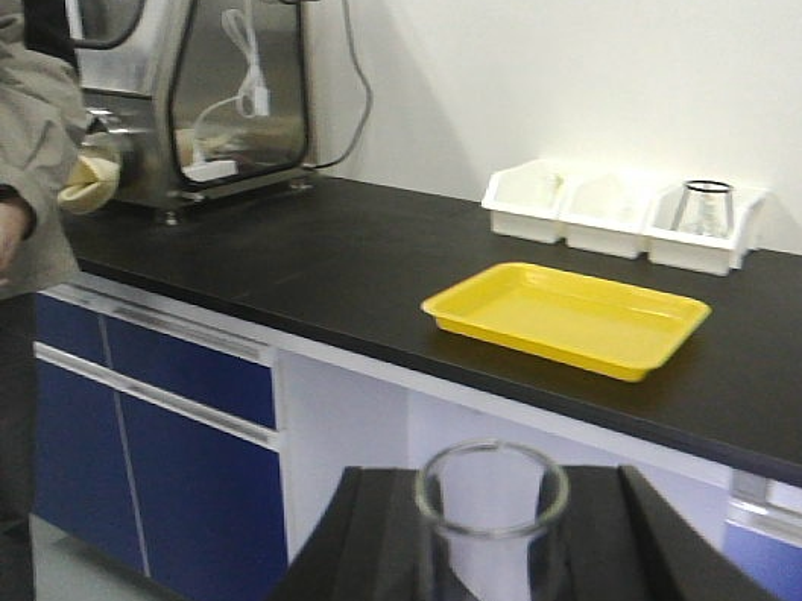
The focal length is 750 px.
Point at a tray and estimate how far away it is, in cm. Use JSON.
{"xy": [599, 325], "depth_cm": 106.3}
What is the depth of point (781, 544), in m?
0.81
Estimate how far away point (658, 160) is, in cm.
149.8
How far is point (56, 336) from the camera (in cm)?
142.8
